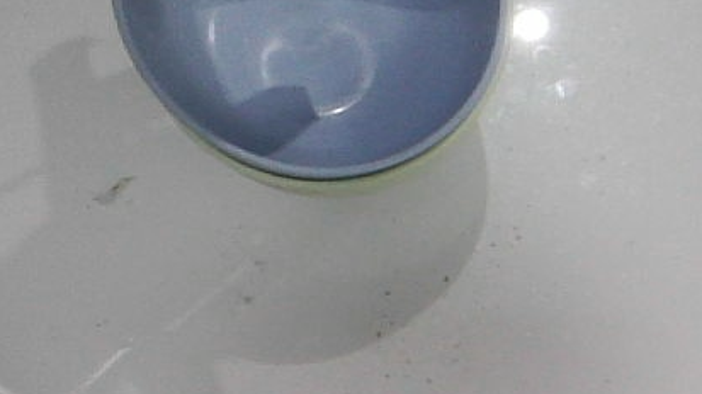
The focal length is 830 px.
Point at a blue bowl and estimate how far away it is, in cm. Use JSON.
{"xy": [323, 55], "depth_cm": 35.4}
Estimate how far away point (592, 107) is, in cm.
36.3
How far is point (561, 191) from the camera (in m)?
0.35
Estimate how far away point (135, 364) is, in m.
0.34
